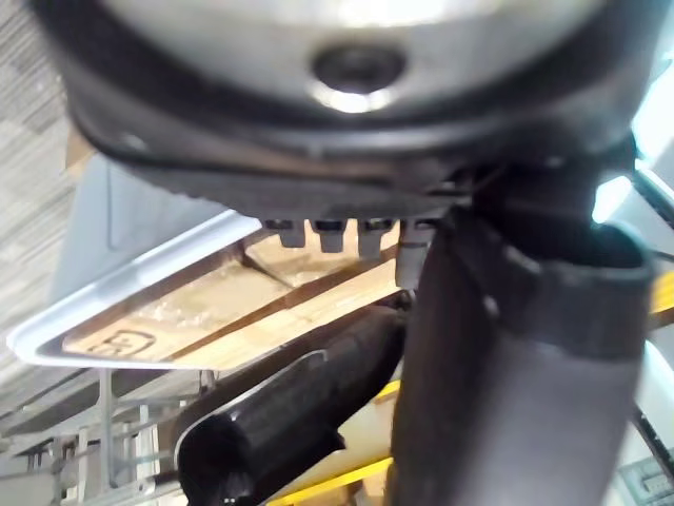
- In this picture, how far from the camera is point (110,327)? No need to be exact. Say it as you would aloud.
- thirty-seven centimetres
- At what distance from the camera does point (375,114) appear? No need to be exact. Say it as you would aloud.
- four centimetres
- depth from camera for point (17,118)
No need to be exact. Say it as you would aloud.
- sixty-nine centimetres
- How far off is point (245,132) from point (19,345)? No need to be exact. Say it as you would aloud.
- fifty centimetres
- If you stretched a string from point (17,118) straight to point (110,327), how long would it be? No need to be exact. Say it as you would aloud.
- seventy-one centimetres
